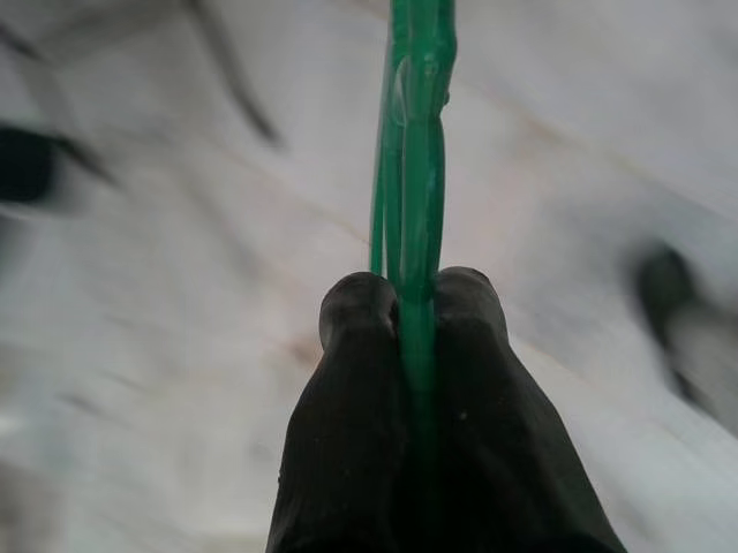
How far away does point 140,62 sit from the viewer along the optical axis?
33.39 inches

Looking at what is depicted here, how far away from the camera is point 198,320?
0.827 meters

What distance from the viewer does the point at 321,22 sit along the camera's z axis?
0.749 meters

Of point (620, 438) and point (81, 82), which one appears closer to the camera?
point (620, 438)

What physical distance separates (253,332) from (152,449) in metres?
0.341

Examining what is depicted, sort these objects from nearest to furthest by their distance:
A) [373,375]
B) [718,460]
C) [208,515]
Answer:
1. [373,375]
2. [718,460]
3. [208,515]

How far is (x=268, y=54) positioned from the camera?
2.509 feet

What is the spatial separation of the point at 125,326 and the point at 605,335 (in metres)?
0.843

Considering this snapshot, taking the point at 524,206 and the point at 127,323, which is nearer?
the point at 524,206

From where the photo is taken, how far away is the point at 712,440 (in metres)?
0.517

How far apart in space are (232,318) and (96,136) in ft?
1.567

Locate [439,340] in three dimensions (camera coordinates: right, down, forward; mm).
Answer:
(11, 9, 74)

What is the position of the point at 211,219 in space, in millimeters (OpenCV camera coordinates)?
(-281, -109, 809)

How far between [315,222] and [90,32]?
2.065 ft

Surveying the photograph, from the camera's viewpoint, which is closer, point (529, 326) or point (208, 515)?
point (529, 326)

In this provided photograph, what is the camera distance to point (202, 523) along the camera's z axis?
0.846 m

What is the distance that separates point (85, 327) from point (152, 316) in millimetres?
202

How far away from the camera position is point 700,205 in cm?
51.0

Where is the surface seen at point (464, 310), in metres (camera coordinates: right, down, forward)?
(0.015, 0.005, 0.076)

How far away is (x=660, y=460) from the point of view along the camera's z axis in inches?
21.23

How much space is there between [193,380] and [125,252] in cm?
28.7

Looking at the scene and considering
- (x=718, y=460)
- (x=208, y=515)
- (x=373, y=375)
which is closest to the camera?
(x=373, y=375)

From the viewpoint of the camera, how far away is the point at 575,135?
0.555 m
